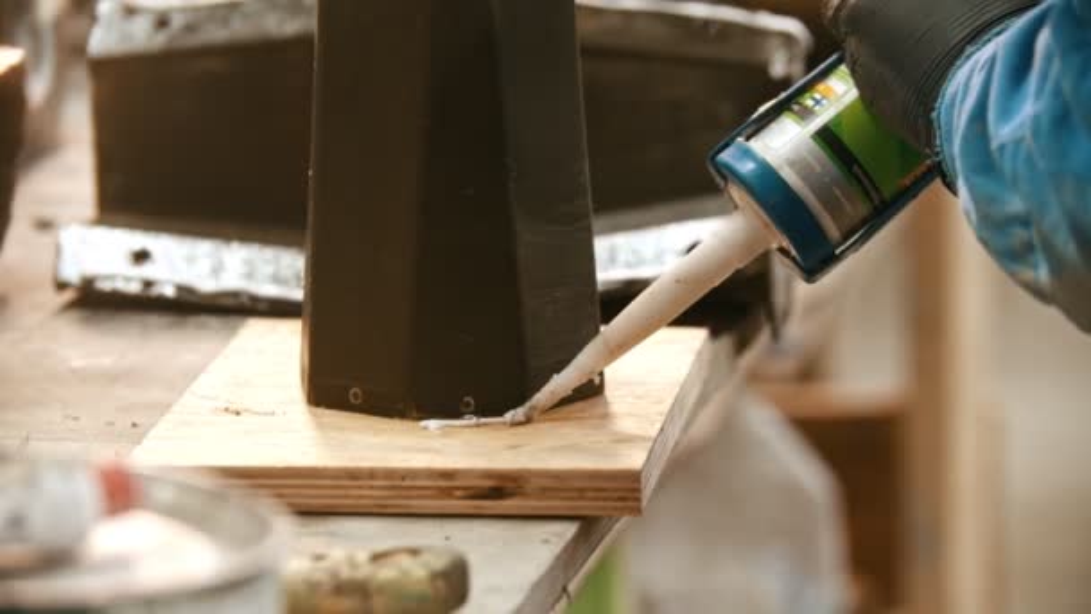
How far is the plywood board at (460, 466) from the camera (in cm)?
145.4
